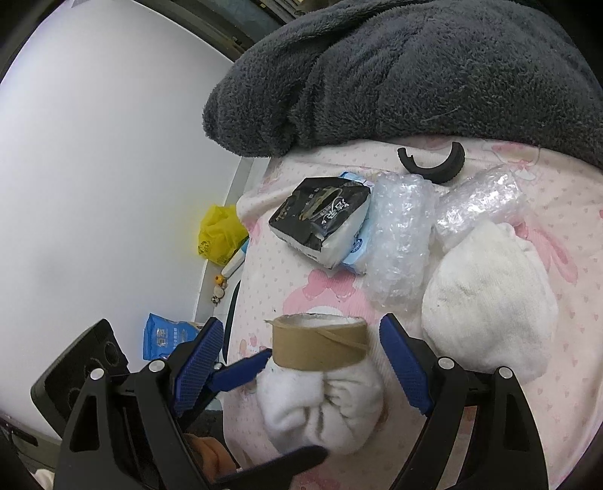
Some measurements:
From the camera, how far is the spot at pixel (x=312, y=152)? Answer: Approximately 0.250m.
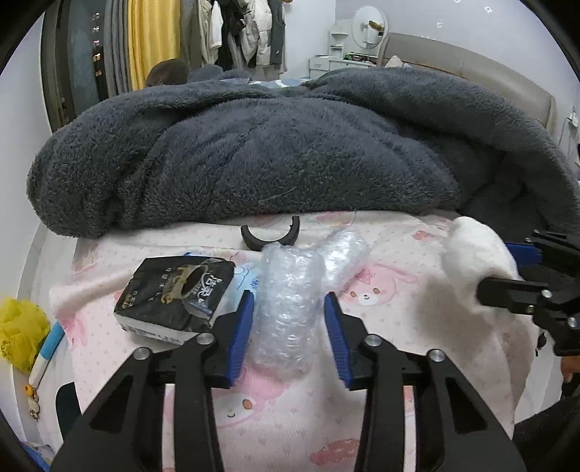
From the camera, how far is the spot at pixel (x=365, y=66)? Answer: Approximately 1.416m.
